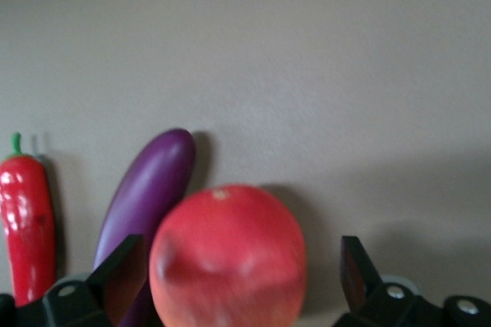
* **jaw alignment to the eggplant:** left 5.5 centimeters, up 2.1 centimeters
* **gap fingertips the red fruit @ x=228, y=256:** 2.4 centimeters
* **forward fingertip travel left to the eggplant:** 3.2 centimeters
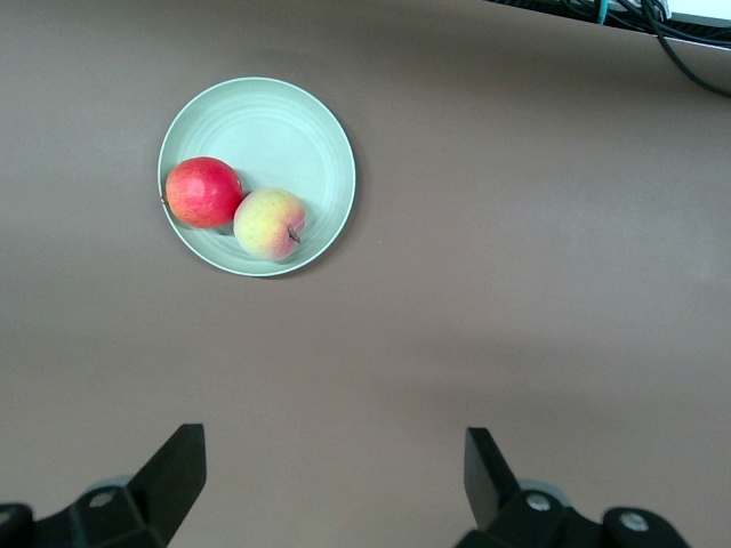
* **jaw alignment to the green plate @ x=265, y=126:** left 10.8 centimeters, up 19.4 centimeters
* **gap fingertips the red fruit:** 37.0 centimeters
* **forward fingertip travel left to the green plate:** 38.5 centimeters
